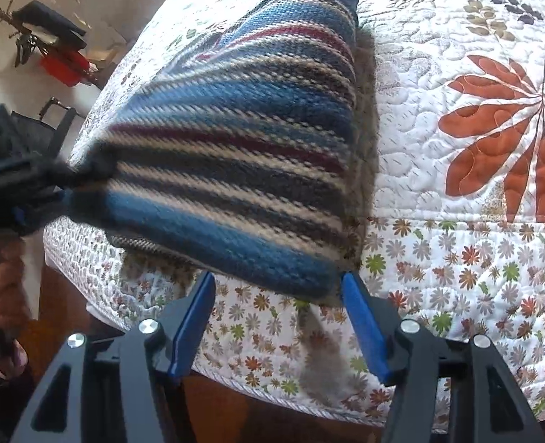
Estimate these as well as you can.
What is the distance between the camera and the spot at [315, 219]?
About 138 millimeters

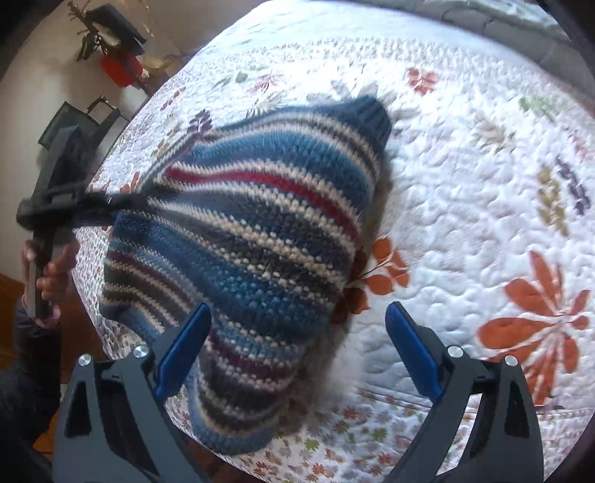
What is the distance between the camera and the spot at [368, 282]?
About 177 millimeters

